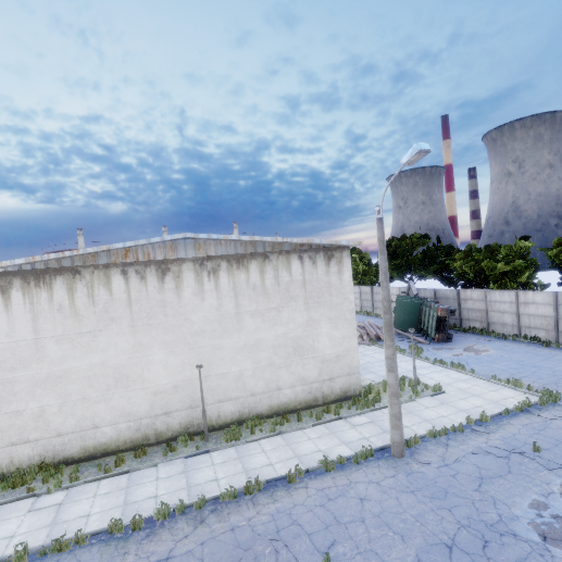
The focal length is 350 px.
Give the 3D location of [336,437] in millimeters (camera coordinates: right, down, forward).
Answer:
(2288, 6487, 14246)

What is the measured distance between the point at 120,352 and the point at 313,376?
9.03 m

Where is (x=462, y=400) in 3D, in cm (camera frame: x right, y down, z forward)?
(876, 581, 1669)

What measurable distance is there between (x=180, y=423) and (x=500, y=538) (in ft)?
39.4

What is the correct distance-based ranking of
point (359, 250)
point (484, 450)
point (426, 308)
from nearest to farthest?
point (484, 450), point (426, 308), point (359, 250)

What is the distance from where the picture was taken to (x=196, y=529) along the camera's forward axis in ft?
31.9

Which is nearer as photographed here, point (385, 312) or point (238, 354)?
point (385, 312)

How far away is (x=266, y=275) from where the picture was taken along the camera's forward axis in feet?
54.5

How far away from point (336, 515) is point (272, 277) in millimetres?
9911

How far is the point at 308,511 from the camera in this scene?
1006cm

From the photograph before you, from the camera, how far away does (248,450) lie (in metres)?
13.9

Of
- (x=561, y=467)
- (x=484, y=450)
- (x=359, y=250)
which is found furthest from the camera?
(x=359, y=250)

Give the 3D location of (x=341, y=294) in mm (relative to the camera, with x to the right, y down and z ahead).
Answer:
(3138, 717, 17893)

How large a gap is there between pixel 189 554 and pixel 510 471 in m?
9.97

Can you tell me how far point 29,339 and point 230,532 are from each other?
1042 cm

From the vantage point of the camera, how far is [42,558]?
9.22 m

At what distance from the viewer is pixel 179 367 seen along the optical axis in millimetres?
15340

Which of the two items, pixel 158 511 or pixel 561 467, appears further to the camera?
pixel 561 467

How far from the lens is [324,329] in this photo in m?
17.6

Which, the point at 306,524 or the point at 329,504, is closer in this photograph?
the point at 306,524

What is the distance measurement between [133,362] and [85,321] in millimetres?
2555

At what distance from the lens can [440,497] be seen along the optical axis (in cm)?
1013

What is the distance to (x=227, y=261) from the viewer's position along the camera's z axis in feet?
52.6
